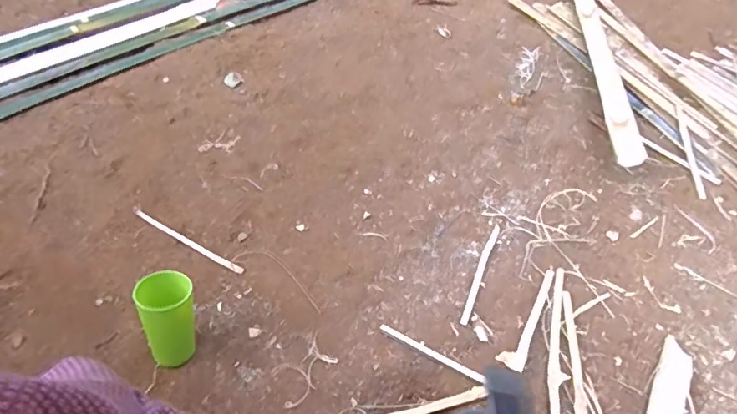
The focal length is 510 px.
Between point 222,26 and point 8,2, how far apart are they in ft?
1.81

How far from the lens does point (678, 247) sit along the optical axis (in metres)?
0.95

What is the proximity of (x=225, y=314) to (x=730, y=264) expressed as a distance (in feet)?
2.94

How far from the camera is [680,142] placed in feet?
3.73

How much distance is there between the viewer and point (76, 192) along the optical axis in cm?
95.6

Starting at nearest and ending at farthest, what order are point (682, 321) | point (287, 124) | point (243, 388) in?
point (243, 388) → point (682, 321) → point (287, 124)

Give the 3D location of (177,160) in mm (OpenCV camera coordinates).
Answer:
(-377, -91, 1013)

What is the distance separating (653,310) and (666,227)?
8.35 inches

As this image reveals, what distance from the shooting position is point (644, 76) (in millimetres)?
1261

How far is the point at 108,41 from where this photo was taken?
48.83 inches

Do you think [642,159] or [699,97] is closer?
[642,159]

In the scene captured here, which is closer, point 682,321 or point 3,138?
point 682,321

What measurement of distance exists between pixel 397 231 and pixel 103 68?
2.615 ft

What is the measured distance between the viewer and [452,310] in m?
0.85

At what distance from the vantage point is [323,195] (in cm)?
99.2

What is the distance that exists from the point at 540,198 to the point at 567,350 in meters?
0.32

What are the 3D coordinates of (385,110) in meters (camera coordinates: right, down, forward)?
(0.039, -0.217, 1.157)

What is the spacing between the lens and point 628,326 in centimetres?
82.2

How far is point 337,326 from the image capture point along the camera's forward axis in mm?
825

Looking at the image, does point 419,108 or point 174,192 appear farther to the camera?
point 419,108

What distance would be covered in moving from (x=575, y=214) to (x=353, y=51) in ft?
2.25

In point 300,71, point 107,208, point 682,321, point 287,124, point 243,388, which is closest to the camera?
point 243,388

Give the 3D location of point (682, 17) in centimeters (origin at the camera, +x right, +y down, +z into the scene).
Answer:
(98.0, -59.1, 160.5)
